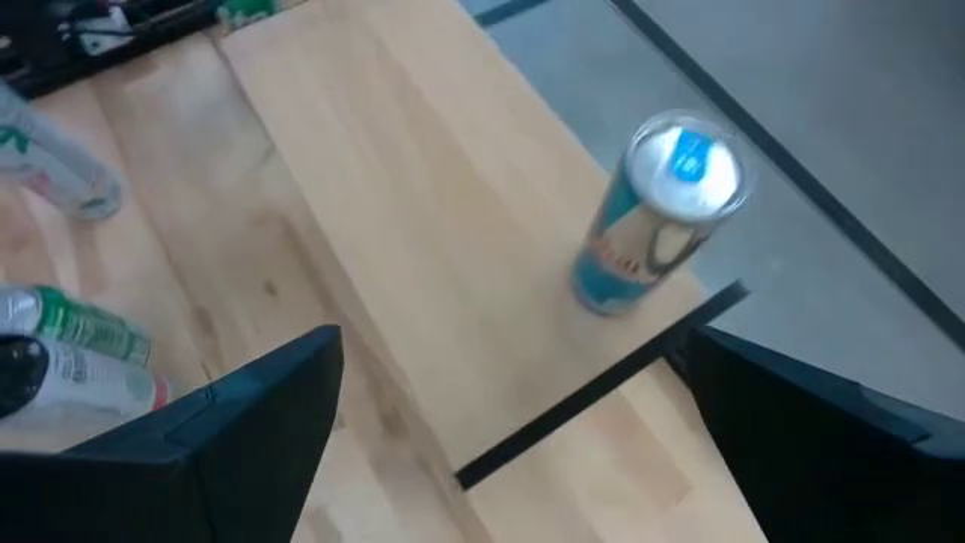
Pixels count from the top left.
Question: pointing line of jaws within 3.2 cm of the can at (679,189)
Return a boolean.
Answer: False

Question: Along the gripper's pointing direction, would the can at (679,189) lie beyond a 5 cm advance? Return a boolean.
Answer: True

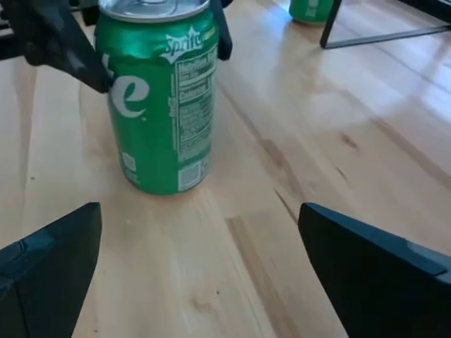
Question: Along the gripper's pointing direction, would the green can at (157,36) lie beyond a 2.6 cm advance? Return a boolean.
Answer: True

